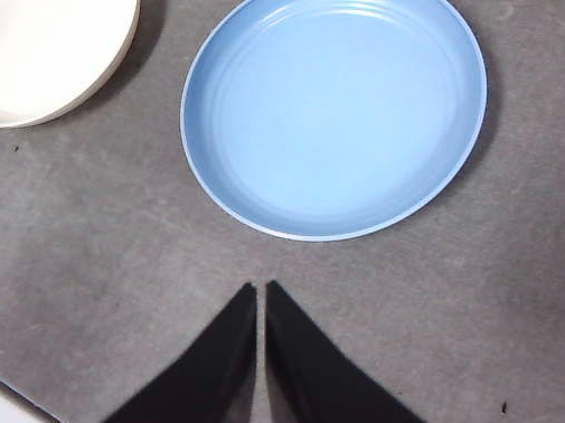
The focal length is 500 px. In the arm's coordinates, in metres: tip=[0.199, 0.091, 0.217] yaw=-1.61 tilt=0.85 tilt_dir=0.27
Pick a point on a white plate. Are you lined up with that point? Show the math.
White plate: pixel (37, 22)
Going straight down, the gripper lands at: (364, 363)
Error right in the picture ~ -0.263 m
Error up in the picture ~ 0.288 m
Picture right, in the arm's axes = (cos(yaw), sin(yaw)) = (cos(-1.61), sin(-1.61)) = (-0.039, -0.999)
Picture up, in the arm's axes = (-sin(yaw), cos(yaw)) = (0.999, -0.039)
Move = error right * picture right + error up * picture up = -0.263 * (-0.039, -0.999) + 0.288 * (0.999, -0.039) = (0.298, 0.252) m
Goal = tip + move = (0.199, 0.091) + (0.298, 0.252) = (0.497, 0.343) m
Distance to move = sqrt(0.298**2 + 0.252**2) = 0.390 m
Lined up (within 0.02 m)? 0.390 >= 0.02, so no
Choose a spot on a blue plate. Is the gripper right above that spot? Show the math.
Blue plate: pixel (335, 101)
Going straight down, the gripper lands at: (364, 363)
Error right in the picture ~ -0.006 m
Error up in the picture ~ 0.172 m
Picture right, in the arm's axes = (cos(yaw), sin(yaw)) = (cos(-1.61), sin(-1.61)) = (-0.039, -0.999)
Picture up, in the arm's axes = (-sin(yaw), cos(yaw)) = (0.999, -0.039)
Move = error right * picture right + error up * picture up = -0.006 * (-0.039, -0.999) + 0.172 * (0.999, -0.039) = (0.172, -0.001) m
Goal = tip + move = (0.199, 0.091) + (0.172, -0.001) = (0.371, 0.090) m
Distance to move = sqrt(0.172**2 + (-0.001)**2) = 0.172 m
Lined up (within 0.02 m)? 0.172 >= 0.02, so no
